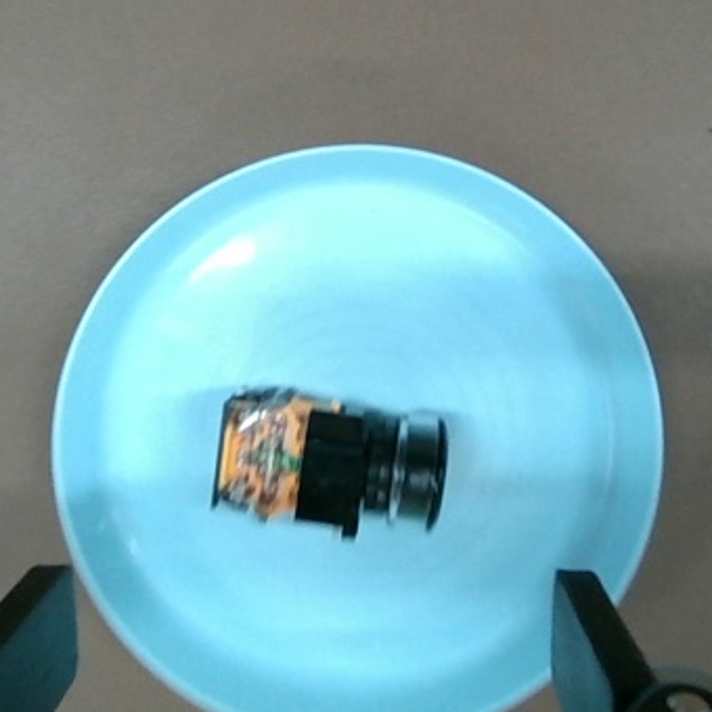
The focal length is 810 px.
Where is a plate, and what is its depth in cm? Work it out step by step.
Location: (170, 344)
Endpoints: (155, 672), (556, 217)
Apparent span = sqrt((556 - 155)^2 + (672 - 217)^2) = 606 px
Actual span: about 18.6 cm
Distance = focal length * actual span / apparent span = 810 * 18.6 / 606 = 24.9 cm
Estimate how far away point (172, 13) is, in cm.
25.6
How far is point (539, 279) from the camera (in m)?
0.253
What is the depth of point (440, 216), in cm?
25.1
